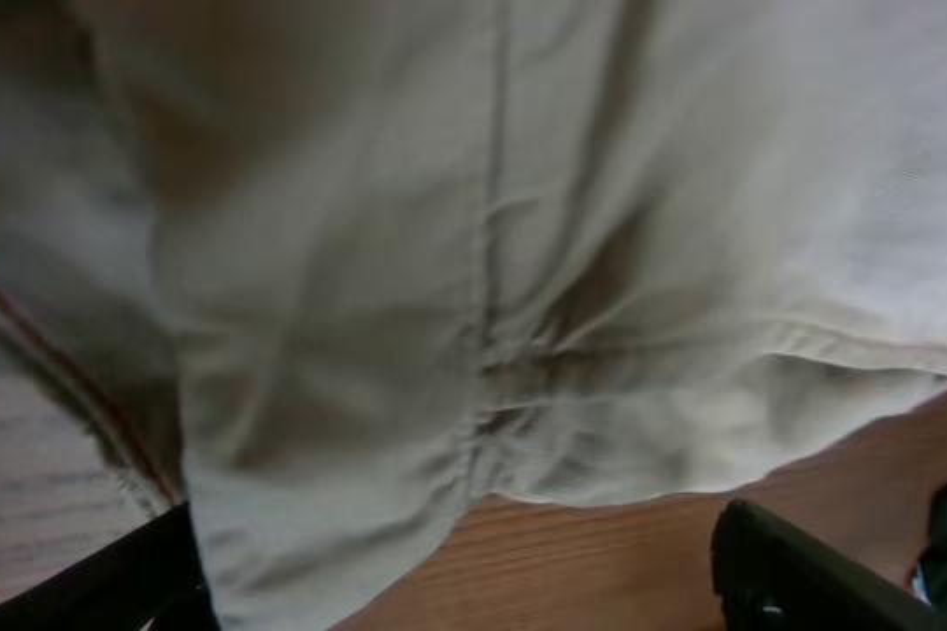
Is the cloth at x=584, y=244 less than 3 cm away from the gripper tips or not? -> No
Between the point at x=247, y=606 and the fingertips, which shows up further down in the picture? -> The point at x=247, y=606
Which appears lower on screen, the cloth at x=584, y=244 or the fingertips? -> The fingertips
